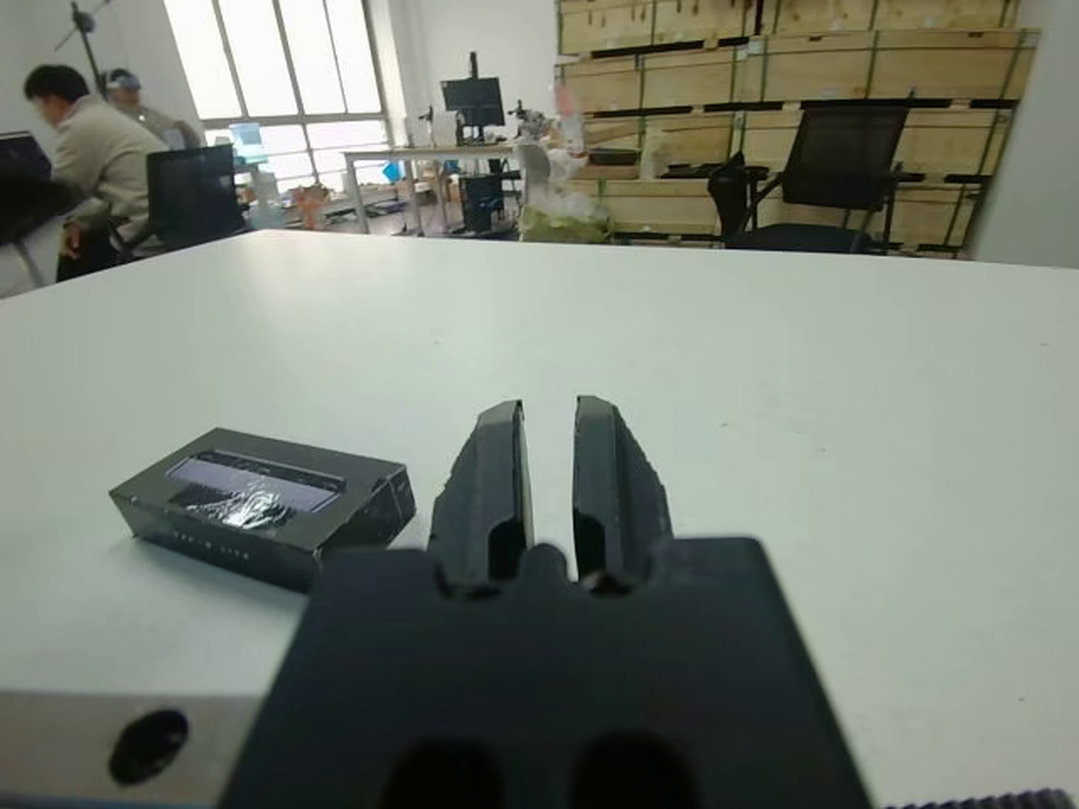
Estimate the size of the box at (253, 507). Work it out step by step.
Physical size ≈ 12.1 cm
Edge pixels: (125, 483), (394, 535)
Size in pixels = √((394 - 125)² + (535 - 483)²) = 274 px
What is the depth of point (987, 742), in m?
0.13
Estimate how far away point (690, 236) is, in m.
2.68
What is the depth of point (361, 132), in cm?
483.6
